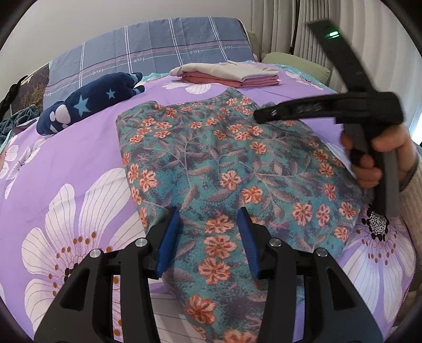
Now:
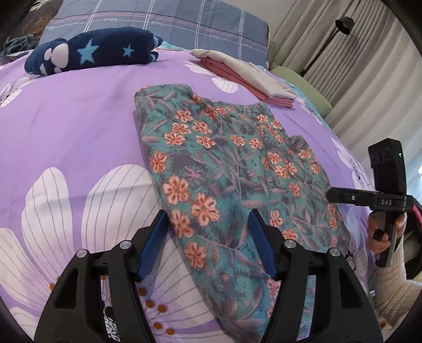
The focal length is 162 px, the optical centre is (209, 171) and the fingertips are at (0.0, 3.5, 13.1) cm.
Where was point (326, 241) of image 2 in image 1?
[313, 190]
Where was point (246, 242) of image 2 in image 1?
[190, 205]
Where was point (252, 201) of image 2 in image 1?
[199, 169]
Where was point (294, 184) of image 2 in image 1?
[259, 143]
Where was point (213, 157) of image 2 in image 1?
[162, 143]
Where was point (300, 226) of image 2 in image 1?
[266, 180]
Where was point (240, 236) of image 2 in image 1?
[183, 200]
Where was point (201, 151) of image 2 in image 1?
[154, 141]
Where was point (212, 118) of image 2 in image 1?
[173, 117]
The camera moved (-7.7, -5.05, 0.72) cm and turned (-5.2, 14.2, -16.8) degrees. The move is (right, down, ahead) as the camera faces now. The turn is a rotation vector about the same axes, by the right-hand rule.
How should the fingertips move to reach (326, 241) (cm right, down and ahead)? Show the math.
Same point in image 1: (313, 190)
Lens distortion: too large to triangulate
Estimated depth ≈ 13.2 cm
Right of the camera ≈ 13.0 cm
Down from the camera ≈ 7.8 cm
From the fingertips = (right, down, depth) - fingertips = (13.0, 7.8, 13.2) - (0.0, 3.5, 13.1) = (13.0, 4.3, 0.1) cm
Between the fingers? no
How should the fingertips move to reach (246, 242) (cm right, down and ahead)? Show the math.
Same point in image 1: (190, 205)
Lens distortion: small
Corrected for the turn = (190, 205) rotated by (5.2, -14.2, 16.8) degrees = (141, 178)
Disparity in x = 141 - 246 = -105 px
Pixels from centre = 141 - 209 = -68 px
Depth = (focal length × move right - pixels from centre × move ahead) / disparity = (162 × (-7.7) - (-68) × 0.72) / (-105) = (-1247.4 - (-48.96)) / (-105) = -1198.44 / (-105) = 11.4 cm
Right of the camera ≈ 2.9 cm
Down from the camera ≈ 5.5 cm
From the fingertips = (right, down, depth) - fingertips = (2.9, 5.5, 11.4) - (0.0, 3.5, 13.1) = (2.9, 2.0, -1.7) cm
Between the fingers? maybe
